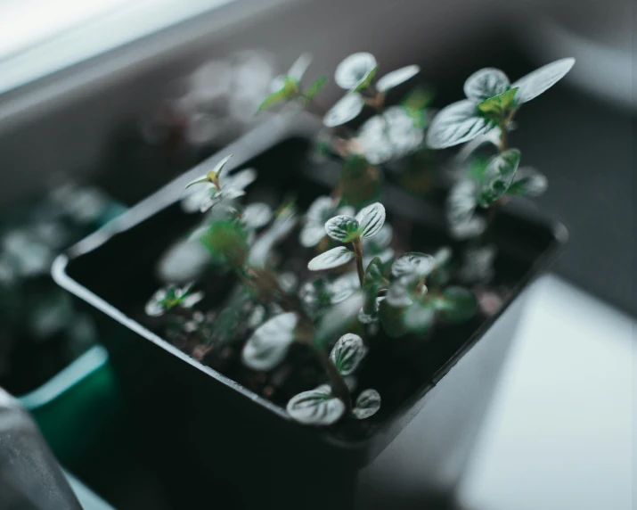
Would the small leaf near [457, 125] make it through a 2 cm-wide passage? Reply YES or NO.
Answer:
YES
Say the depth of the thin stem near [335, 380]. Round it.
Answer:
19 cm
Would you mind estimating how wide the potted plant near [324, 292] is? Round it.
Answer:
9 cm
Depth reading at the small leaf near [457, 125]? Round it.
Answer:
20 cm
